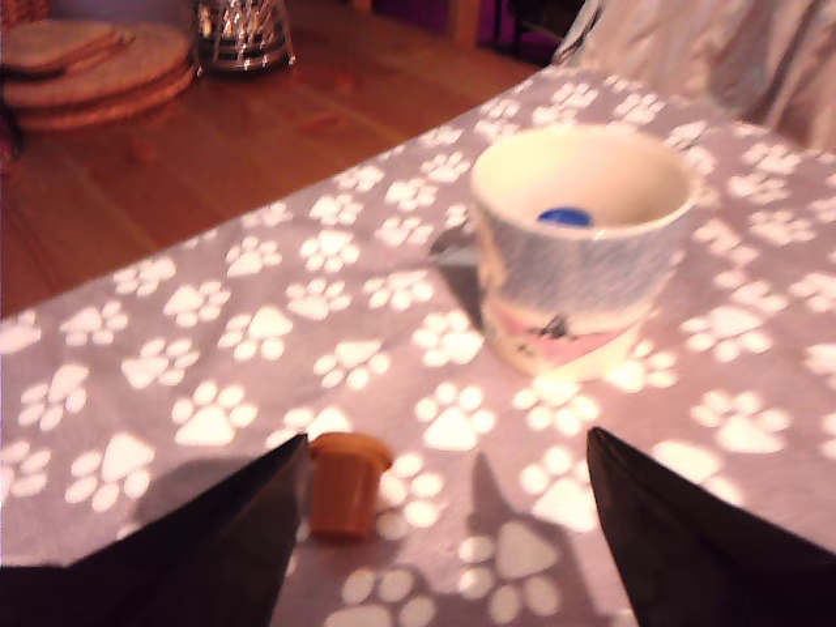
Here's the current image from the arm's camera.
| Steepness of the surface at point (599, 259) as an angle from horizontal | 85 deg |
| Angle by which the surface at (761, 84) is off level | 90 deg |
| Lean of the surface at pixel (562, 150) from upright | 16 deg |
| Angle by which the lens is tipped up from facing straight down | 49 deg |
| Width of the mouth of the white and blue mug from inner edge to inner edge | 0.077 meters |
